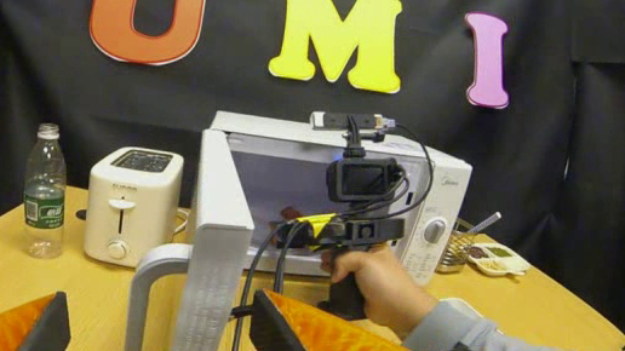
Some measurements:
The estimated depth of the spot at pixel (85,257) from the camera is forty-eight centimetres.
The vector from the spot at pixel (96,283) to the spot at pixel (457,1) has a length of one hundred eleven centimetres.
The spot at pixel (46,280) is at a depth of forty centimetres.
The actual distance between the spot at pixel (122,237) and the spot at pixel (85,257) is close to eight centimetres.
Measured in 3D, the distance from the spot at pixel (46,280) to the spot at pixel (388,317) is forty-two centimetres.
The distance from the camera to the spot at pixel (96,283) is forty-three centimetres.
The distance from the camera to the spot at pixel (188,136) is eighty-three centimetres.
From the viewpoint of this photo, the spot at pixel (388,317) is thirty-seven centimetres away.
